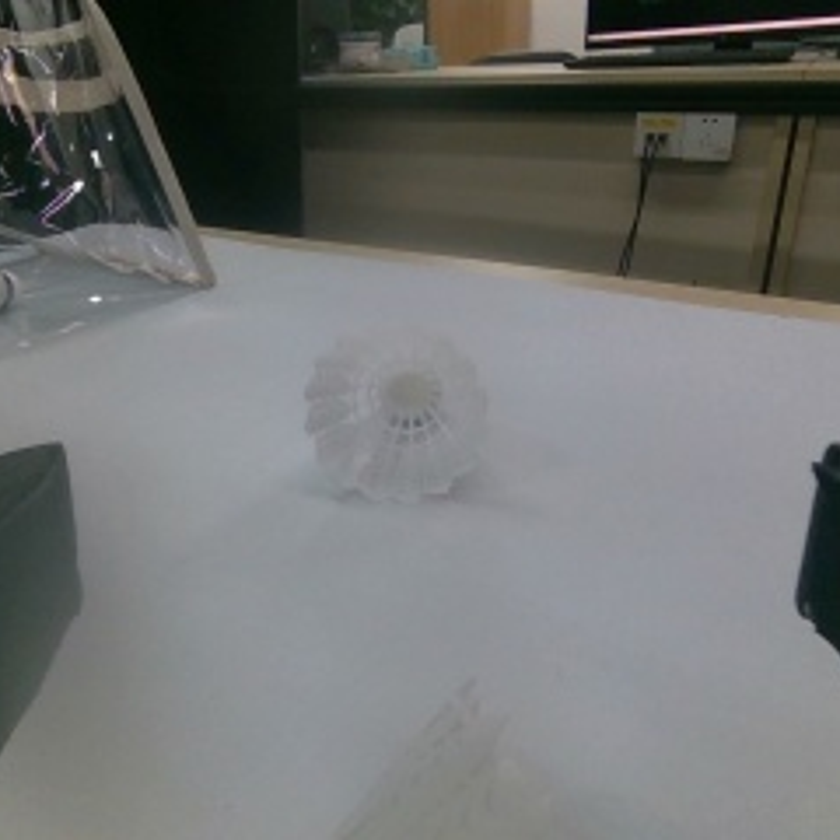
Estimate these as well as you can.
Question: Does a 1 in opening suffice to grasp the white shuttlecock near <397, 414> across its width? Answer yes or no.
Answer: No.

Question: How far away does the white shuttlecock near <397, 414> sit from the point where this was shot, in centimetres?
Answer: Approx. 26.6 cm.

